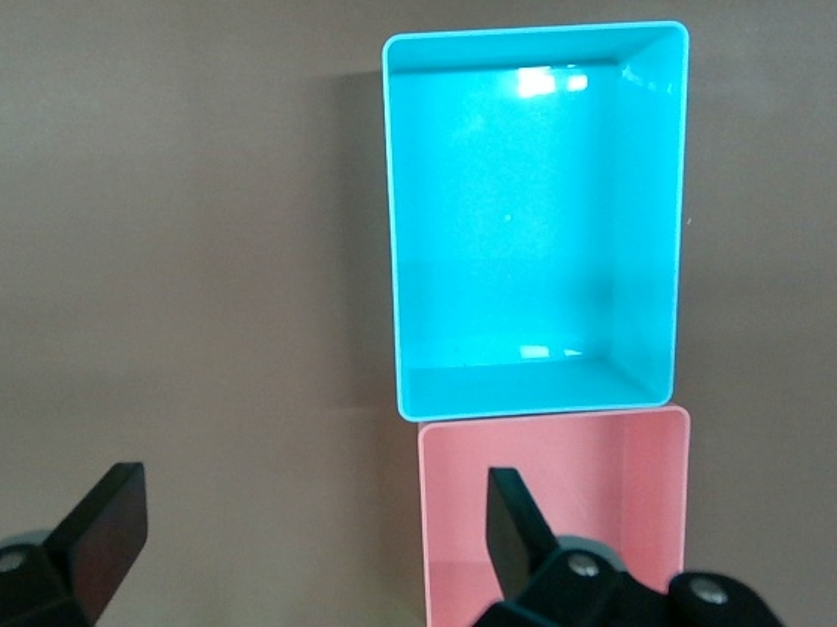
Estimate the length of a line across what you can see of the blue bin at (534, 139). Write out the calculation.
True span ≈ 25.2 cm
Edges: (391, 228), (679, 215)
Span in the image = √((679 - 391)² + (228 - 215)²) = 288 px
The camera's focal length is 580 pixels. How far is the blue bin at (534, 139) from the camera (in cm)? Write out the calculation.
Distance from the camera = focal length · true span / span in the image = 580 · 25.2 / 288 = 50.8 cm
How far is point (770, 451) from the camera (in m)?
0.62
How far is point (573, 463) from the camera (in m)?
0.61
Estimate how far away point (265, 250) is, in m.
0.57
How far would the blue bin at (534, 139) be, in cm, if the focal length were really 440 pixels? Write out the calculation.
Distance from the camera = focal length · true span / span in the image = 440 · 25.2 / 288 = 38.5 cm
